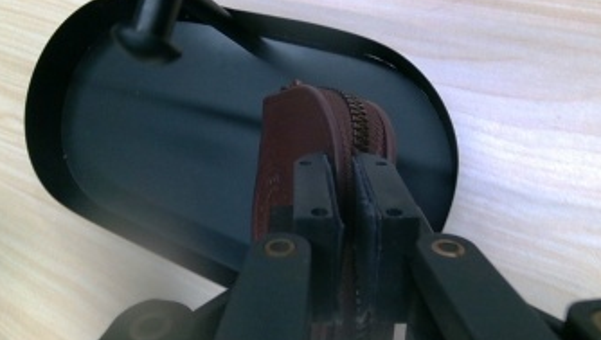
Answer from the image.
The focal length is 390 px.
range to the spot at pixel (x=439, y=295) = 62 millimetres
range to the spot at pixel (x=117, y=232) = 267 millimetres
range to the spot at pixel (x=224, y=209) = 251 millimetres
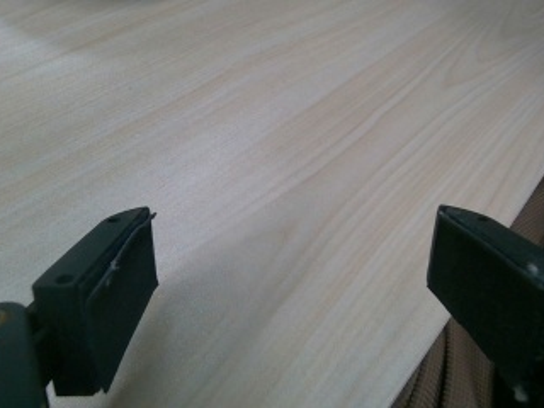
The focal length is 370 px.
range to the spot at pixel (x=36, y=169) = 133 millimetres
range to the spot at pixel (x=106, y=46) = 164 millimetres
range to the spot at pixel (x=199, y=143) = 156 millimetres
